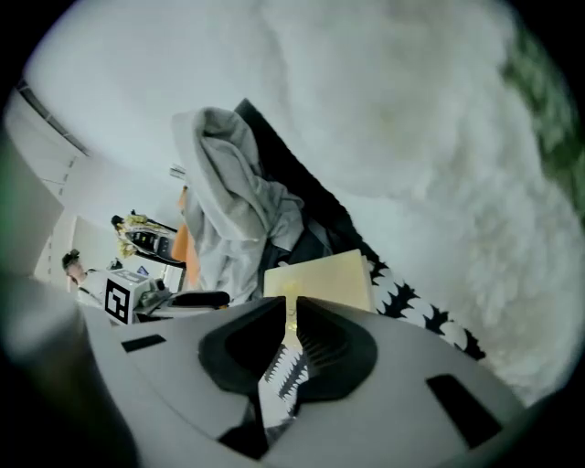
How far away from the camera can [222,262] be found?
0.301m

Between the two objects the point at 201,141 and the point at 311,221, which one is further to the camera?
the point at 311,221

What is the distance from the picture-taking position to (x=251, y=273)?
320 mm

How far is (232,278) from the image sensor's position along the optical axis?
0.986ft

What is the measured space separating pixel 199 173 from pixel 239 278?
0.238 m

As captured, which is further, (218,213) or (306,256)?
(306,256)

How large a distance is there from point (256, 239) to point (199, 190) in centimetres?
14.7

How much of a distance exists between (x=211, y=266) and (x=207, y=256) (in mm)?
27

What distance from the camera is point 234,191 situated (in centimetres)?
21.7

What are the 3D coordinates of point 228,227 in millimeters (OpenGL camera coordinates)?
(-122, 9, -247)

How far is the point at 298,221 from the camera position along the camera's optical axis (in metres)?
0.347

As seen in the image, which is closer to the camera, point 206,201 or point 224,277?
point 206,201

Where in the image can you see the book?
(320, 280)

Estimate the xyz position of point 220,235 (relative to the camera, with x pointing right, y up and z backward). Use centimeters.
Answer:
(-15.3, -0.7, -26.9)

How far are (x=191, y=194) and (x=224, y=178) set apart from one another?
0.128 meters

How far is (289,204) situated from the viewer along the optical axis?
1.132 ft

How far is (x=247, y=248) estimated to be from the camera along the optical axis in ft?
0.974

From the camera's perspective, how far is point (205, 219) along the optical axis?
0.881 feet
